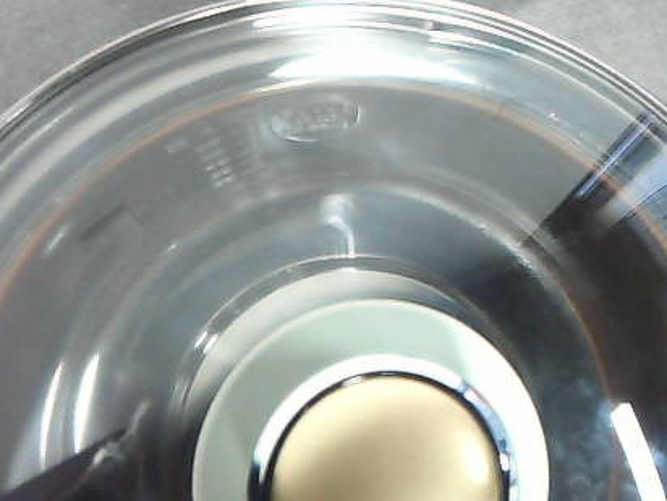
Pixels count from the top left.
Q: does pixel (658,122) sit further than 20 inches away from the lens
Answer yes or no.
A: no
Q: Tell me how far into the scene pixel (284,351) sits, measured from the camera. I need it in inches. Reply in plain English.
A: Looking through the camera, pixel (284,351) is about 5.6 inches away.
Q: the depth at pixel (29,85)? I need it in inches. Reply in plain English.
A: Pixel (29,85) appears at a camera distance of 13.4 inches.
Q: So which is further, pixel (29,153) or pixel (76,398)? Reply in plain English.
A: Comparing pixel (76,398) and pixel (29,153), the more distant object is pixel (76,398).
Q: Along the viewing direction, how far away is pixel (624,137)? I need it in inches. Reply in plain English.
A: From the viewpoint of this photo, pixel (624,137) is 7.8 inches away.
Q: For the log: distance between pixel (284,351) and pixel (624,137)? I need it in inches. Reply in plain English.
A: Straight-line distance, pixel (284,351) to pixel (624,137): 4.6 inches.
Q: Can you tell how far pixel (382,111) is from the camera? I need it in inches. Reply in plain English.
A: The image puts pixel (382,111) at a depth of 8.4 inches.
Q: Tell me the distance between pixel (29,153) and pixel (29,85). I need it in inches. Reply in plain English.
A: From pixel (29,153) to pixel (29,85) it is 6.5 inches.
